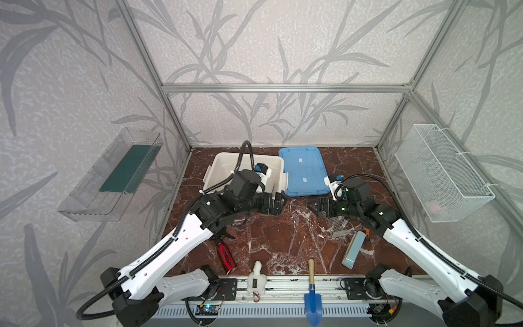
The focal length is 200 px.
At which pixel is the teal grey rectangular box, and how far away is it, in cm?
(349, 259), 78.0 cm
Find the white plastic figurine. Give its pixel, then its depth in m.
(257, 281), 0.737 m
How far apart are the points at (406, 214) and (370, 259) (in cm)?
35.4
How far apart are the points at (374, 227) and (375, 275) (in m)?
0.233
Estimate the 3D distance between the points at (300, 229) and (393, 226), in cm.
46.3
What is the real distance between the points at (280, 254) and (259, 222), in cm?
17.3
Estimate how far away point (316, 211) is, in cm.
68.7
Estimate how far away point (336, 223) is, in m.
0.917
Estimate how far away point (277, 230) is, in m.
0.905
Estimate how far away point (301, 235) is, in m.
0.890
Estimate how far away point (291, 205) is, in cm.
98.3
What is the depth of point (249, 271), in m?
0.797
